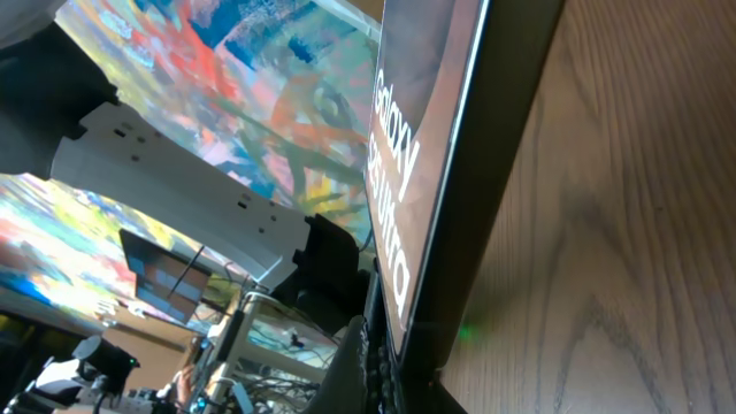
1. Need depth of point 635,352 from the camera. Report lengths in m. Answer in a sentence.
I'd estimate 0.21 m.
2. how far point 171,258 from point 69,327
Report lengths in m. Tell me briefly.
Estimated: 4.33 m.
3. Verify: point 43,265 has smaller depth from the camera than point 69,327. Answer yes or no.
yes
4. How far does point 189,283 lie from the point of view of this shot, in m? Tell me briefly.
1.84 m, roughly.
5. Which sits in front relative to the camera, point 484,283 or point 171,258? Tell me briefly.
Should be point 484,283.
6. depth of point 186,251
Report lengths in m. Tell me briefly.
Approximately 1.75 m.
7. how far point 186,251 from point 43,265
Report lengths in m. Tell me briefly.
Best guess: 2.10 m.
